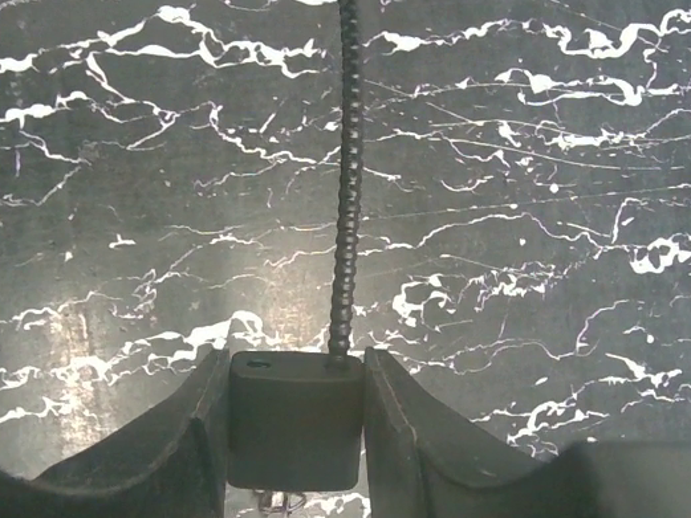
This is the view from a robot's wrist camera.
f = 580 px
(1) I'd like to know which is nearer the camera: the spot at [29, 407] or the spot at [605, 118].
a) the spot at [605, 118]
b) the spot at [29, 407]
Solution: b) the spot at [29, 407]
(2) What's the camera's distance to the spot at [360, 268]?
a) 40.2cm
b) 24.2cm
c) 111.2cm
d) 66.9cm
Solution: a) 40.2cm
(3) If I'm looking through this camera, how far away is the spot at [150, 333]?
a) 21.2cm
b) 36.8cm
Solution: b) 36.8cm
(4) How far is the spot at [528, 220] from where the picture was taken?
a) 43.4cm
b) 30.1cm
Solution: a) 43.4cm
